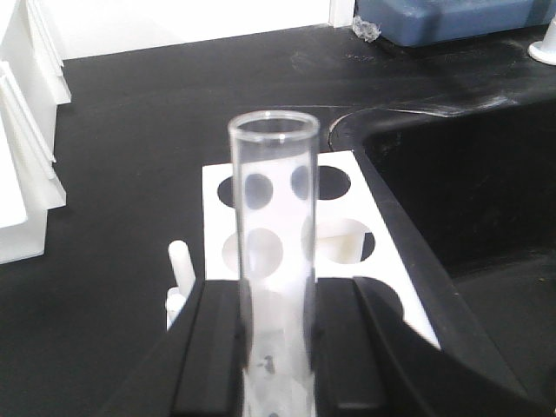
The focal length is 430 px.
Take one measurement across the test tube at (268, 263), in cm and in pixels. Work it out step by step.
True size ~ 1.7 cm
Edges: (239, 263), (313, 263)
Size in the image = 313 - 239 = 74 px
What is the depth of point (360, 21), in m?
0.492
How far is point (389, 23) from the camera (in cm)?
45.0
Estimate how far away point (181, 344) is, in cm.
8.6
